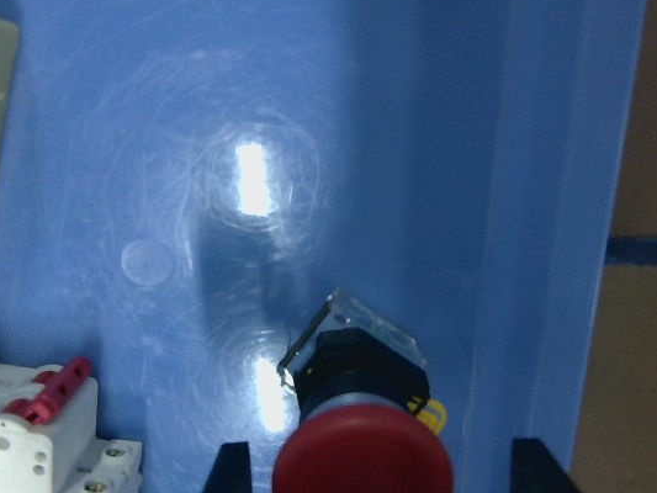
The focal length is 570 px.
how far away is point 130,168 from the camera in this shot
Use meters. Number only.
0.175

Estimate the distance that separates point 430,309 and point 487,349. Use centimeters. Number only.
2.2

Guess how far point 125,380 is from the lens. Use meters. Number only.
0.194

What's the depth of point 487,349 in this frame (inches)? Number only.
7.3

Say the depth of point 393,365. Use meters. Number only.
0.152

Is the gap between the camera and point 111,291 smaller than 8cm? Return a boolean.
false

